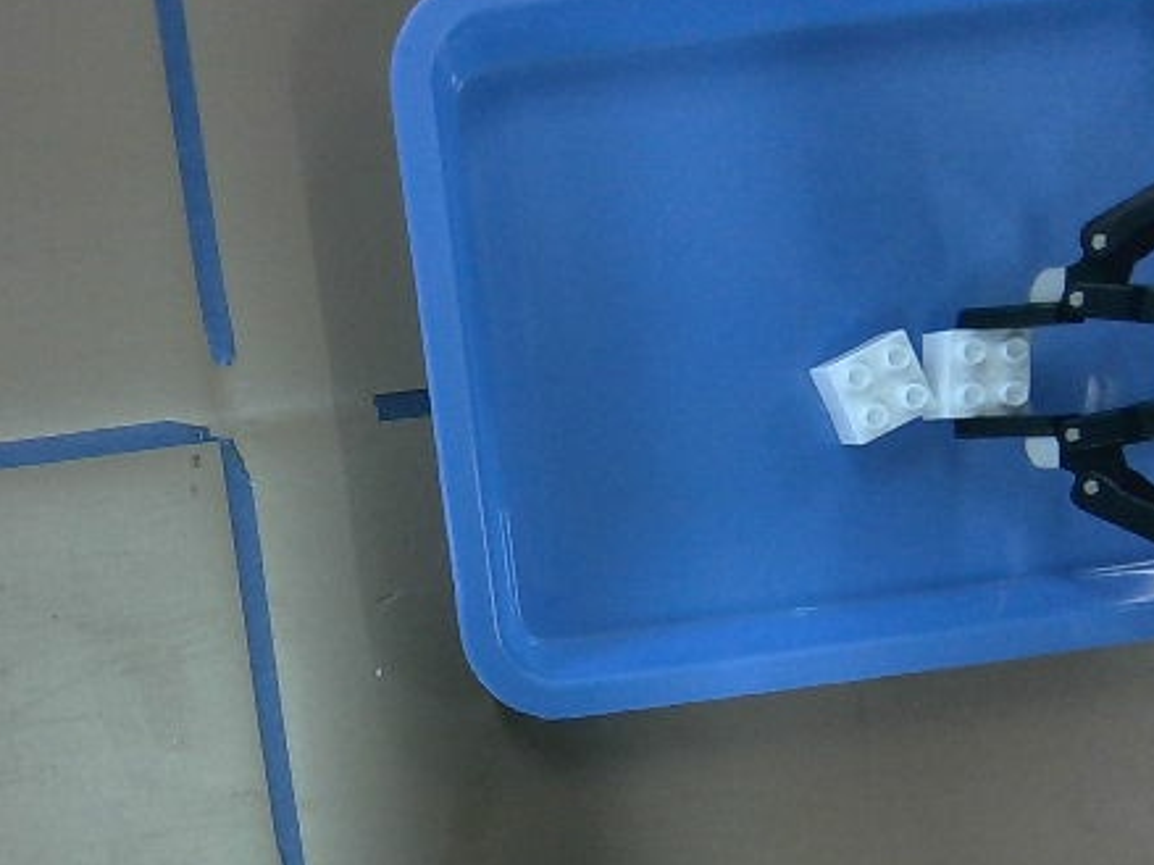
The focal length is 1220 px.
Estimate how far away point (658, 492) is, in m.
0.475
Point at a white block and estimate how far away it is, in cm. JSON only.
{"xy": [871, 387], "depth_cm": 45.0}
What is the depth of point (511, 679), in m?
0.453
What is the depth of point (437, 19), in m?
0.419
